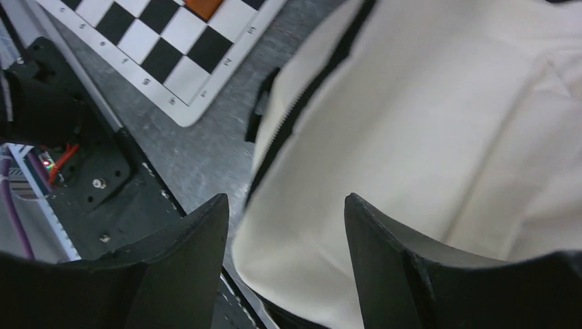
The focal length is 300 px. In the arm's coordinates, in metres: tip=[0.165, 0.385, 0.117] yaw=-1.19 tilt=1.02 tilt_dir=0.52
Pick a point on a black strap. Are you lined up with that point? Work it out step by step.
Black strap: pixel (255, 118)
Spot straight below the gripper: (311, 198)
Gap right in the picture ≈ -0.047 m
Gap up in the picture ≈ 0.067 m
Picture right, in the arm's axes = (cos(yaw), sin(yaw)) = (cos(-1.19), sin(-1.19)) = (0.372, -0.928)
Picture up, in the arm's axes = (-sin(yaw), cos(yaw)) = (0.928, 0.372)
Move = gap right × picture right + gap up × picture up = -0.047 × (0.372, -0.928) + 0.067 × (0.928, 0.372) = (0.045, 0.069) m
Goal = tip + move = (0.165, 0.385) + (0.045, 0.069) = (0.210, 0.454) m
Distance to move = √(0.045² + 0.069²) = 0.082 m
Lined up (within 0.02 m)? 0.082 ≥ 0.02, so no
